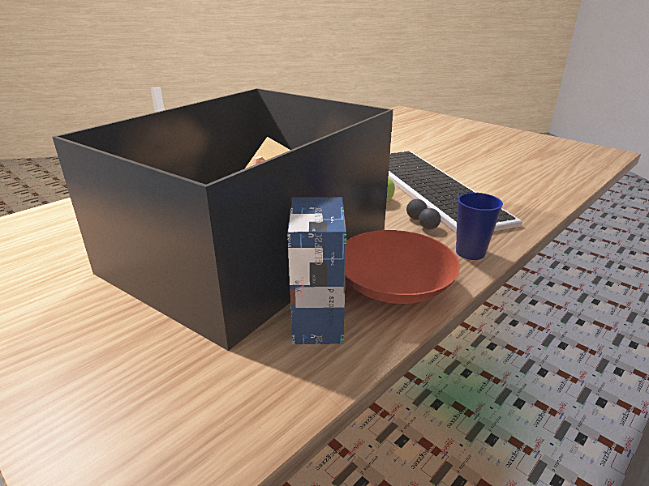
Less than 9 inches from the camera: is that where the spot at pixel column 242, row 185 is? Answer in JSON.
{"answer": false}
Distance of the ball at column 429, row 219 from the lens in inches? Answer in JSON.
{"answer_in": 32.5}
is the camera less than 16 inches away from the box at column 317, row 270
Answer in JSON.
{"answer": false}
